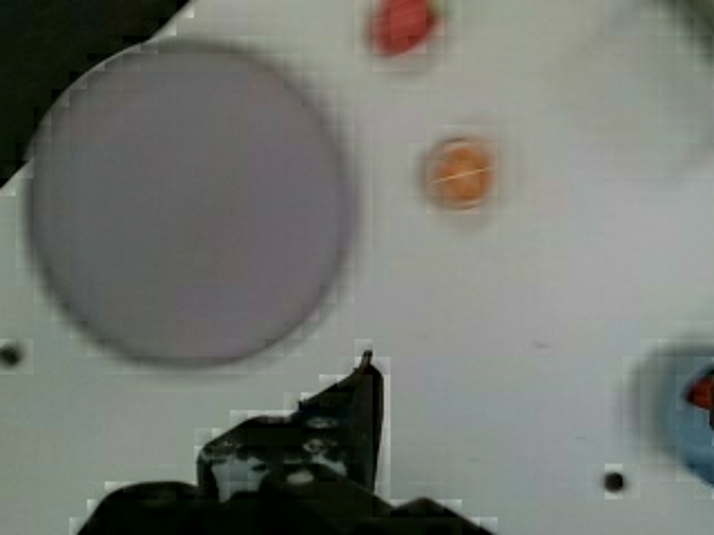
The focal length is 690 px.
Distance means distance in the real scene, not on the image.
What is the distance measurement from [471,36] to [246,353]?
0.302 meters

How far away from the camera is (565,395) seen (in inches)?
20.56

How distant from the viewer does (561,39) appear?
0.520 meters

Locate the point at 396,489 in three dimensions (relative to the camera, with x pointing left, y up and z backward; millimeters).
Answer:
(-30, -171, -533)

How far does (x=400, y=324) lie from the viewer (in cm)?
53.4

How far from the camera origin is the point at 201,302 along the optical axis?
21.23 inches

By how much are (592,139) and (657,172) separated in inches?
2.21

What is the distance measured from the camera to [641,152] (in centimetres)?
51.7

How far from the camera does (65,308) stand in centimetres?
55.3

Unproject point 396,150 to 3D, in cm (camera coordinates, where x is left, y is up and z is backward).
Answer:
(-3.0, 9.1, -53.1)

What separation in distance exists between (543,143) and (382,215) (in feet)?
0.447

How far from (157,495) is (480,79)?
1.578ft

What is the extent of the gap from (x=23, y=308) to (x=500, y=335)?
371 mm

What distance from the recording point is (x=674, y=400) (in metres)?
0.515

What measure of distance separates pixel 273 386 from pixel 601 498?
0.877ft

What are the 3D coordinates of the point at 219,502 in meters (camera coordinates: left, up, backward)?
(0.020, -0.035, -0.106)

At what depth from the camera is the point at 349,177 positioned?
53.4cm

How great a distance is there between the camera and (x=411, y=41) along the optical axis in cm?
53.0
